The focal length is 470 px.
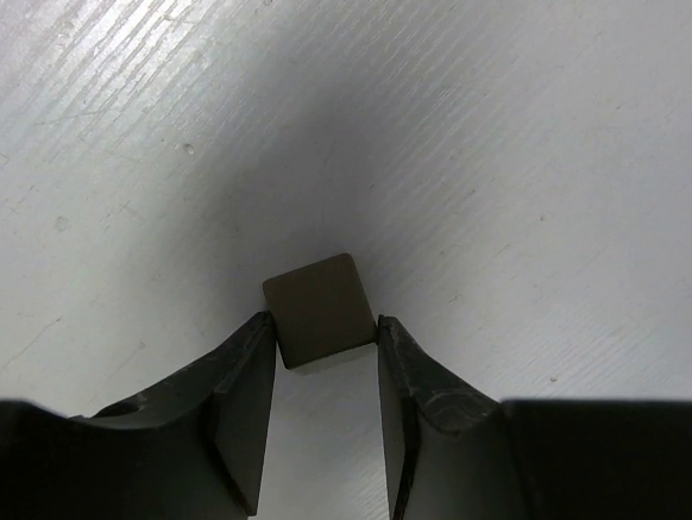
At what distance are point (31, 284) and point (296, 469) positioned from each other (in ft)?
0.375

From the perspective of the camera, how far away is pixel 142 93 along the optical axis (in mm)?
116

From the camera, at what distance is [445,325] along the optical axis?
163mm

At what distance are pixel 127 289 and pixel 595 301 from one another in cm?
16.1

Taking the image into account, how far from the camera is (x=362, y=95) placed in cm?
12.6

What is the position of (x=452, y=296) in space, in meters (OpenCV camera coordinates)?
(0.036, 0.013, 0.159)

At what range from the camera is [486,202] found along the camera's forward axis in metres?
0.146

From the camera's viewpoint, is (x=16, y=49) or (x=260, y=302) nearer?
(x=16, y=49)

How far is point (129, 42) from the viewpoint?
0.365 feet

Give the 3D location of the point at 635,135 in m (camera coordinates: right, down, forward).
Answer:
(0.090, -0.039, 0.145)

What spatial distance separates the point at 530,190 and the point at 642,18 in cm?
5.4

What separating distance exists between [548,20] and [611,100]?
0.106 ft

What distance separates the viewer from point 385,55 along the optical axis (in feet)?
0.403

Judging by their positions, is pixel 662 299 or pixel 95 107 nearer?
pixel 95 107

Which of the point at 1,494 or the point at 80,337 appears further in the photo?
the point at 80,337

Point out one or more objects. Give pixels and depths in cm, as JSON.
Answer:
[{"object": "table", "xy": [543, 138], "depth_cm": 14.1}, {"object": "dark brown block", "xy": [318, 305], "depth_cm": 14.1}]

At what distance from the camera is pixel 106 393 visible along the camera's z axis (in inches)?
5.93

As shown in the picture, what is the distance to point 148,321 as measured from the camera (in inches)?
5.61
